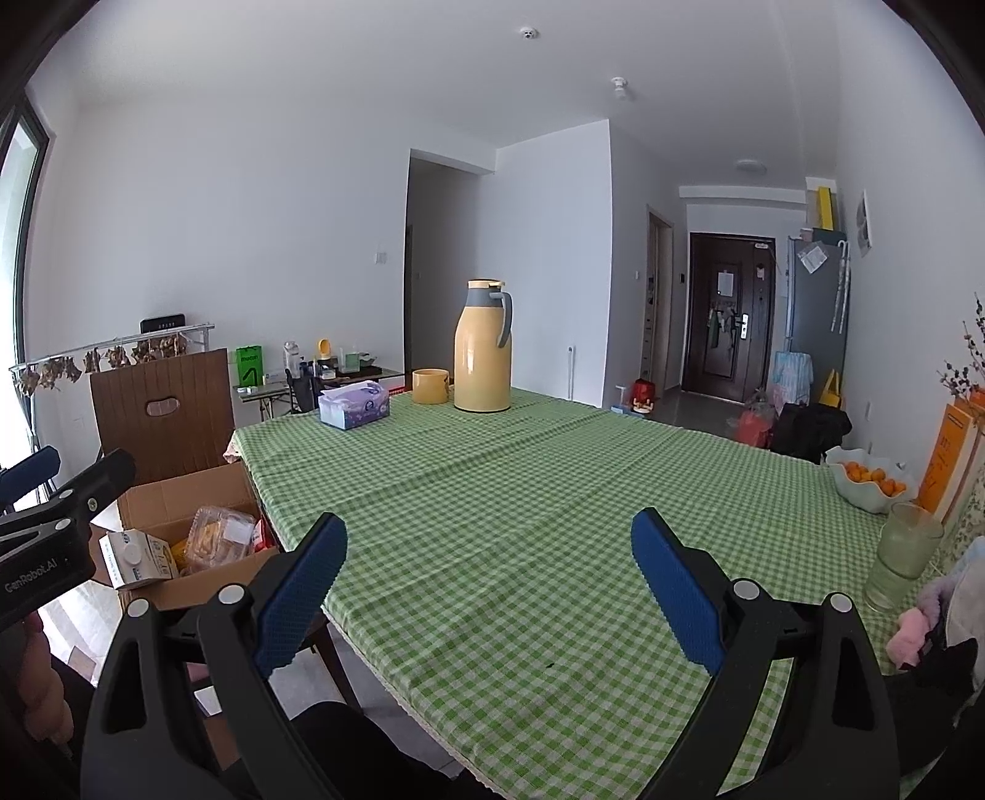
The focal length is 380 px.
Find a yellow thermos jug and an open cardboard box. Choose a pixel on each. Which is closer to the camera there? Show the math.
Yellow thermos jug: at (484, 348), depth ~ 87.1 cm
Open cardboard box: at (185, 493), depth ~ 50.7 cm
Compare the depths: 50.7 < 87.1
Closer to the camera: open cardboard box
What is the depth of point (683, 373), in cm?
474.1
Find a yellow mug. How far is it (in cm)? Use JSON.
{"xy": [430, 386], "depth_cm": 96.0}
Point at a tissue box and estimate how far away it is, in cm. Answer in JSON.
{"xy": [354, 404], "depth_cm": 76.2}
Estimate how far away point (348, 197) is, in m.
2.560
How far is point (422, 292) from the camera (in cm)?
462.2
